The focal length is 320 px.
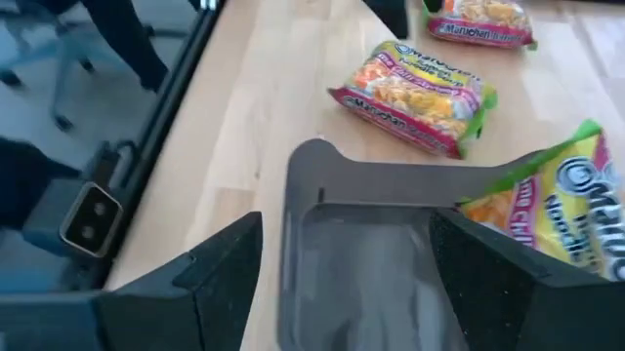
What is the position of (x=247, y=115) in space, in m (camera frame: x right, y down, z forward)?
(-0.066, -0.062, 0.317)

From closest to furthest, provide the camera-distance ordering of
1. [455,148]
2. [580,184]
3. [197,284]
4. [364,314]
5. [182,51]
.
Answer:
1. [197,284]
2. [580,184]
3. [364,314]
4. [455,148]
5. [182,51]

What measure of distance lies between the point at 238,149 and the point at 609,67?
457 mm

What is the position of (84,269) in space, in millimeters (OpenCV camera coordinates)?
(-165, 66, 226)

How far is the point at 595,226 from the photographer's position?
0.544ft

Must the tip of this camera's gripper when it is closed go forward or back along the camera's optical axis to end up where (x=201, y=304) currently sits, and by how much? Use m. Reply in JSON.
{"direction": "back", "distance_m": 0.048}

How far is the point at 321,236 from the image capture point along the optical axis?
253 millimetres

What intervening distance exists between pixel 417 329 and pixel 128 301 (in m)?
0.225

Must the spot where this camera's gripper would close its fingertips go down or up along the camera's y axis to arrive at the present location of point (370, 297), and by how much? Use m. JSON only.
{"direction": "down", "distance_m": 0.069}

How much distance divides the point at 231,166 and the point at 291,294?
12.4cm

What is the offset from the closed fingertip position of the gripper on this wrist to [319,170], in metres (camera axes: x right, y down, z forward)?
(-0.006, -0.024, 0.121)

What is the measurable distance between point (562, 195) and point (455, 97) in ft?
0.452

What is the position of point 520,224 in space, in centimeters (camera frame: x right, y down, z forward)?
(13.2, 3.0, 19.9)

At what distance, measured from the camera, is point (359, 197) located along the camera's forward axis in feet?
0.859

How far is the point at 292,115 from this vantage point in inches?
12.57

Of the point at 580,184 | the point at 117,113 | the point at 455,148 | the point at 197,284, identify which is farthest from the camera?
the point at 117,113

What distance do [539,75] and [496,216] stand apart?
0.844 ft

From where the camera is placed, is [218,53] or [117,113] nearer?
[218,53]

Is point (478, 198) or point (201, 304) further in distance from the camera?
point (478, 198)

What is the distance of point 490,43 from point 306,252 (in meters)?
0.343

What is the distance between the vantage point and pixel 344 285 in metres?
0.235

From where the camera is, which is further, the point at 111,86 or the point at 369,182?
the point at 111,86

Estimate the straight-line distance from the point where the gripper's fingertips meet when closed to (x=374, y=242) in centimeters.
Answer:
15.2

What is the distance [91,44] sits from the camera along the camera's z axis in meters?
1.328

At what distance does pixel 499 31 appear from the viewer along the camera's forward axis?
372 mm

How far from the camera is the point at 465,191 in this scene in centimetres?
25.4

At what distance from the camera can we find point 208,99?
1.069 feet
